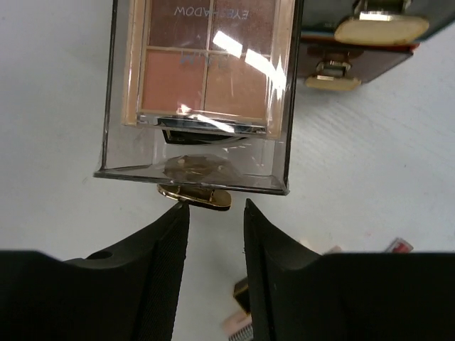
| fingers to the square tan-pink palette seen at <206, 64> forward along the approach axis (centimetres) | 2.2 |
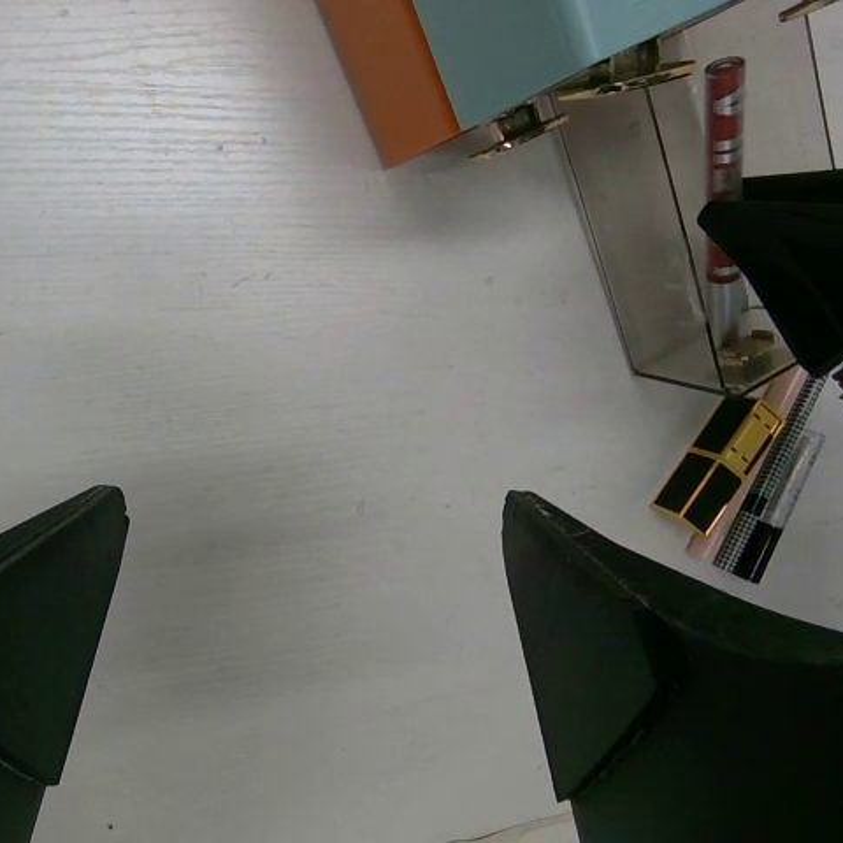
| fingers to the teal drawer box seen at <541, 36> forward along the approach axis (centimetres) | 10.1 |
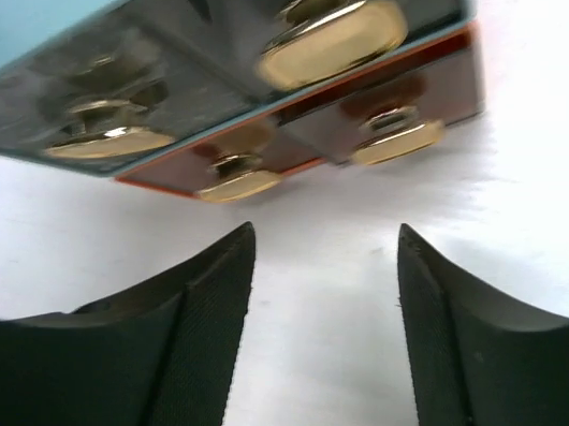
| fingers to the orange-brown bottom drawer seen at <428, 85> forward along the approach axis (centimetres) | 5.5 |
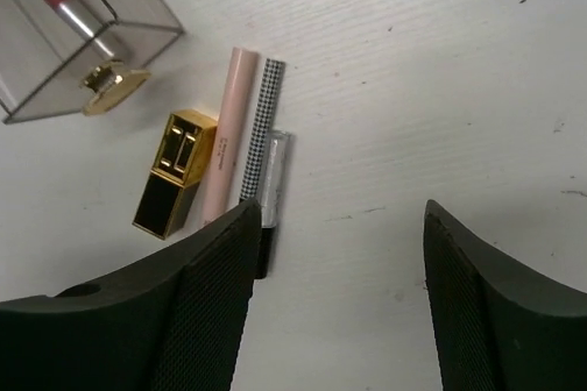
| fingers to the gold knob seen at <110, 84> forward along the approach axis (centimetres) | 9.2 |
